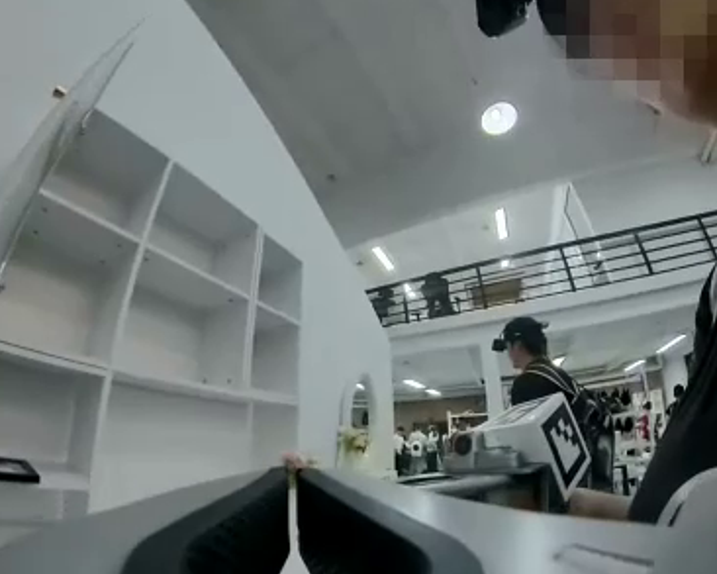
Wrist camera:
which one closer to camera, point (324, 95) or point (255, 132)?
point (255, 132)
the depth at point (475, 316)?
approx. 4.58 meters
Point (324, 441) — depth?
approx. 1.57 meters
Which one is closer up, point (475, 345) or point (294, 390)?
point (294, 390)
